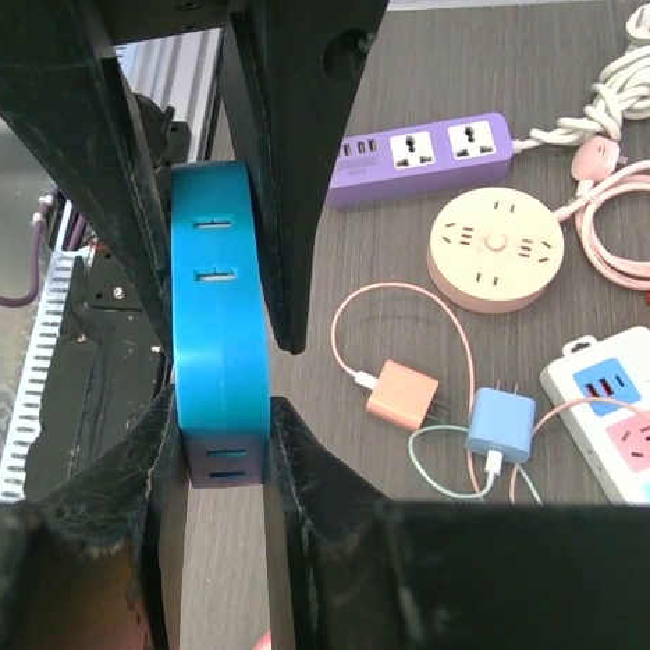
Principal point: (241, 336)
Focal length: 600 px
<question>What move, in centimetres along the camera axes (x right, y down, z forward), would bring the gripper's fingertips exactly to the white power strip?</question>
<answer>(27.3, 0.6, 27.4)</answer>
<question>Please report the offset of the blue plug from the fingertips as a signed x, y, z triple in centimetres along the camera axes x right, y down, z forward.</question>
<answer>(19.0, 3.6, 28.2)</answer>
